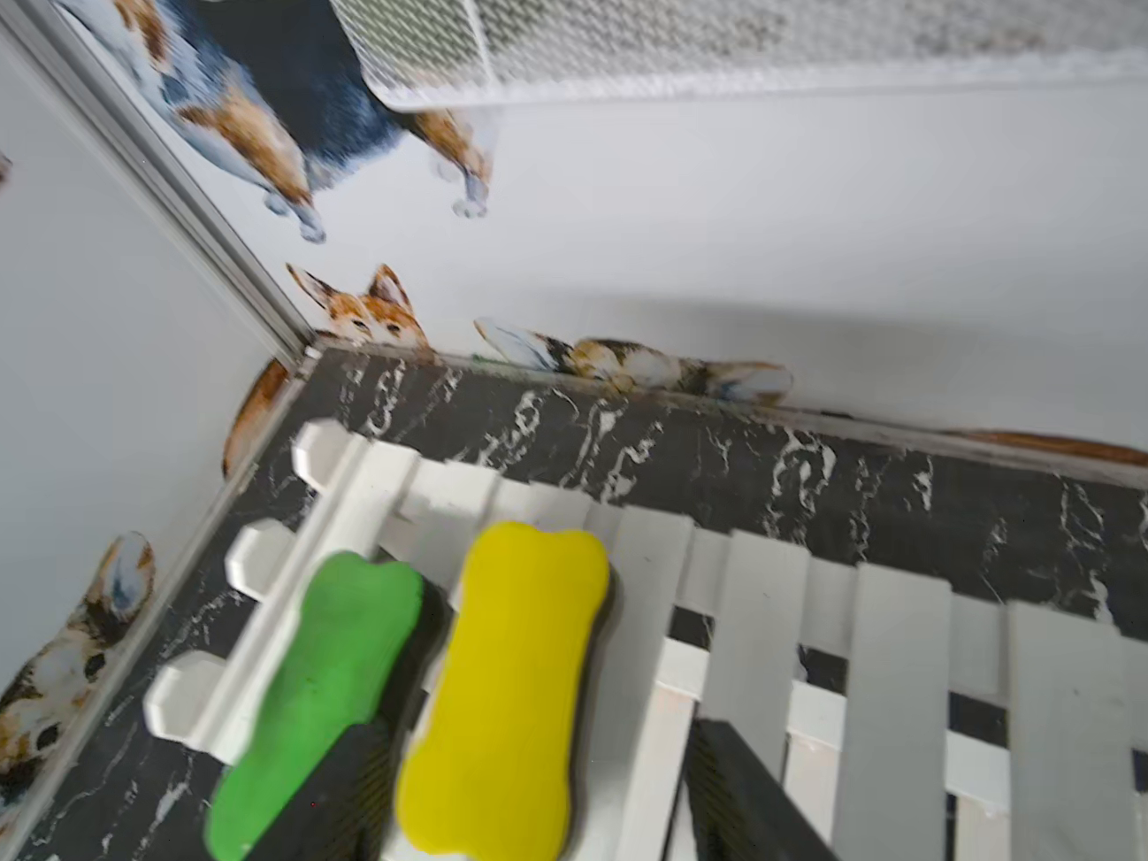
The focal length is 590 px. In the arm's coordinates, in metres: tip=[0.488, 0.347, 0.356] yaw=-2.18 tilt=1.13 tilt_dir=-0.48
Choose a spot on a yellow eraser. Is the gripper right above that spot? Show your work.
Yellow eraser: at (485, 775)
Spot straight below the gripper: (626, 803)
Offset right in the image ~ -0.028 m
Offset up in the image ~ 0.003 m
Image right, in the arm's axes = (cos(yaw), sin(yaw)) = (cos(-2.18), sin(-2.18)) = (-0.572, -0.820)
Image up, in the arm's axes = (-sin(yaw), cos(yaw)) = (0.820, -0.572)
Move = offset right * image right + offset up * image up = -0.028 * (-0.572, -0.820) + 0.003 * (0.820, -0.572) = (0.018, 0.021) m
Goal = tip + move = (0.488, 0.347) + (0.018, 0.021) = (0.506, 0.368) m
Length of the move = sqrt(0.018**2 + 0.021**2) = 0.028 m
Lined up (within 0.02 m)? 0.028 >= 0.02, so no
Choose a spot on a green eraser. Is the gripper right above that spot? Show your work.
Green eraser: at (362, 606)
Spot straight below the gripper: (626, 803)
Offset right in the image ~ -0.065 m
Offset up in the image ~ 0.040 m
Image right, in the arm's axes = (cos(yaw), sin(yaw)) = (cos(-2.18), sin(-2.18)) = (-0.572, -0.820)
Image up, in the arm's axes = (-sin(yaw), cos(yaw)) = (0.820, -0.572)
Move = offset right * image right + offset up * image up = -0.065 * (-0.572, -0.820) + 0.040 * (0.820, -0.572) = (0.070, 0.030) m
Goal = tip + move = (0.488, 0.347) + (0.070, 0.030) = (0.558, 0.377) m
Length of the move = sqrt(0.070**2 + 0.030**2) = 0.076 m
Lined up (within 0.02 m)? 0.076 >= 0.02, so no
